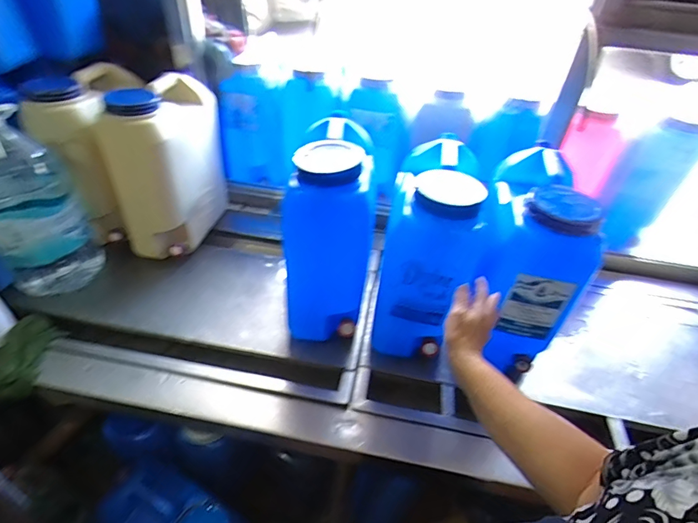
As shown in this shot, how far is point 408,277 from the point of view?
77.9cm

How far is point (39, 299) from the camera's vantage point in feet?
3.391

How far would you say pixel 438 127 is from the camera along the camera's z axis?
125.4 centimetres

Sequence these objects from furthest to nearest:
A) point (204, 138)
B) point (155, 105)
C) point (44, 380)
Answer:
point (204, 138)
point (155, 105)
point (44, 380)

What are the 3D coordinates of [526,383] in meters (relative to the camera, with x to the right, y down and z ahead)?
(0.407, 0.280, 0.951)

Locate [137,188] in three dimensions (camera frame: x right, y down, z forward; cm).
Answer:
(-53.0, -18.3, 103.8)

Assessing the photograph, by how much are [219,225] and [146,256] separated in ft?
0.868

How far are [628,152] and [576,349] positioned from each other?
72.7cm

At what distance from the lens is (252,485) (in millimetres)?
1206

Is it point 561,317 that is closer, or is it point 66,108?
point 561,317

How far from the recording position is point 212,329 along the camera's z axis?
0.996 meters

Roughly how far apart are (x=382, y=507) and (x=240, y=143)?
1.249m

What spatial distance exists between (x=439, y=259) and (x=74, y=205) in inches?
33.64

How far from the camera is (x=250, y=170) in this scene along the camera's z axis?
4.621 ft

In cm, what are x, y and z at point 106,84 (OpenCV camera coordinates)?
(-65.0, -47.5, 111.1)

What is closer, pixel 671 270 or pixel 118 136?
pixel 118 136

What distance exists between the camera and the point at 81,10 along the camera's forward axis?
106.5 cm

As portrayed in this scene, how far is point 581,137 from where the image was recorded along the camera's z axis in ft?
4.167

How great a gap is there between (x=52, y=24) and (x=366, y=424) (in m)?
1.198

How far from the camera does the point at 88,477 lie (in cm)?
128.5

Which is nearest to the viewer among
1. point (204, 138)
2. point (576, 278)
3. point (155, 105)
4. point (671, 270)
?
point (576, 278)

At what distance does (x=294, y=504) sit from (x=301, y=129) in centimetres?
118.1

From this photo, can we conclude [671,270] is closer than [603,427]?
No
